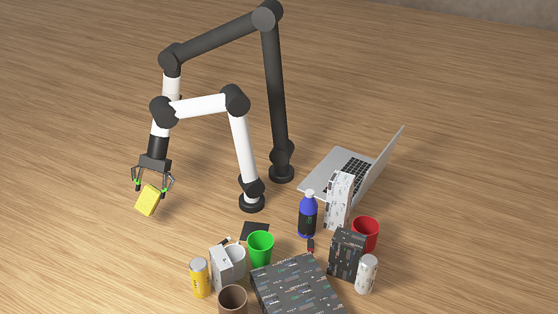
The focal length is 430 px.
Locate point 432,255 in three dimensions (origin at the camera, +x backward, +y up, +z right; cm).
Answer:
(-142.6, -32.6, 50.8)

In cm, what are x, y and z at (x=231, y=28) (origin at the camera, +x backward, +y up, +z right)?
(-138.9, 41.3, -15.4)

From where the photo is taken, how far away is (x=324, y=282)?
1.267 metres

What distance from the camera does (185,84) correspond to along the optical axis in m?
2.321

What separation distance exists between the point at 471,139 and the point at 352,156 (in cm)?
58.9

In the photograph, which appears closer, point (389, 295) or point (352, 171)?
point (389, 295)

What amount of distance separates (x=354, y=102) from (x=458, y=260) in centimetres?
102.6

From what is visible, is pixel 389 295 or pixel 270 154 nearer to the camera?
pixel 389 295

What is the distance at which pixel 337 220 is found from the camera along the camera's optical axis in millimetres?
1464

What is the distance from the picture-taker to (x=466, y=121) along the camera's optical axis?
2.086 meters

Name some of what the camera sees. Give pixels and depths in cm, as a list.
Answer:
- cup (260, 243): 137.7 cm
- laptop (350, 166): 177.2 cm
- can (365, 274): 123.7 cm
- mug (367, 228): 147.4 cm

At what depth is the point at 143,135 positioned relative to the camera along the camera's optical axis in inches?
76.22

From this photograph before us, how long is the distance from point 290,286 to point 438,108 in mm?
1361

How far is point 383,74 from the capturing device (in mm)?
2472

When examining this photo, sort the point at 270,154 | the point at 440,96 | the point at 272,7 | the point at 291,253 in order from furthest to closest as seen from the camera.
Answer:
the point at 440,96
the point at 270,154
the point at 291,253
the point at 272,7

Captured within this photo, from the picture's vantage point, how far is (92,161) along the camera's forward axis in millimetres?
1784

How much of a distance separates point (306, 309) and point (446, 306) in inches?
16.88

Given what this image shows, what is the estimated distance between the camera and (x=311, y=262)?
1.323 meters
